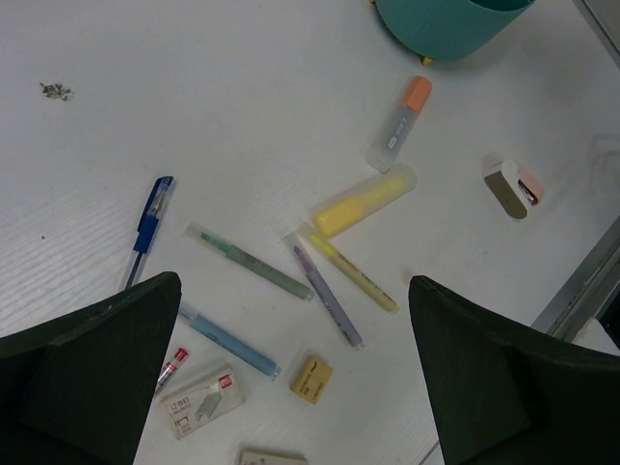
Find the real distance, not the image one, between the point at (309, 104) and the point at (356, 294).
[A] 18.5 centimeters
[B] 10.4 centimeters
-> [A]
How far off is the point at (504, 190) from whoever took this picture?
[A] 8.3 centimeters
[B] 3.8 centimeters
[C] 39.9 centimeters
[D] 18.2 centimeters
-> [C]
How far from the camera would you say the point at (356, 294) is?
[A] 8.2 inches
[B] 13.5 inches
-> [B]
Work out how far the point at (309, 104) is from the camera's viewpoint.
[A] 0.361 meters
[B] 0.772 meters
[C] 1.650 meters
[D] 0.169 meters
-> [A]
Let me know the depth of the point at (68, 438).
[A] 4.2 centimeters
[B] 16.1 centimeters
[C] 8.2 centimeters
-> [C]
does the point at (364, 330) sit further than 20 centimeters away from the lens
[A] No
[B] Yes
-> [B]
